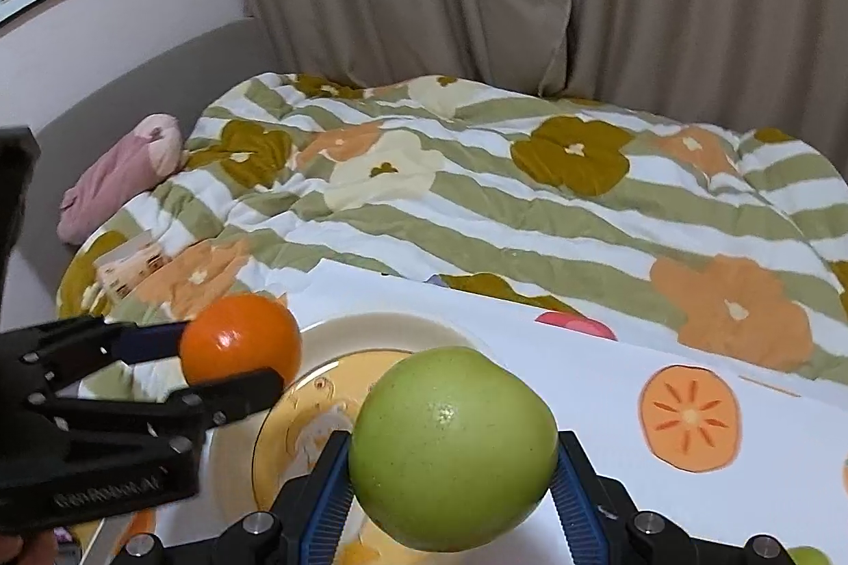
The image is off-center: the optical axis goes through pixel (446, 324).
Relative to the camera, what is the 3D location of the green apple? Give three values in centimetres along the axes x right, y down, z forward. (0.1, 3.3, 8.8)
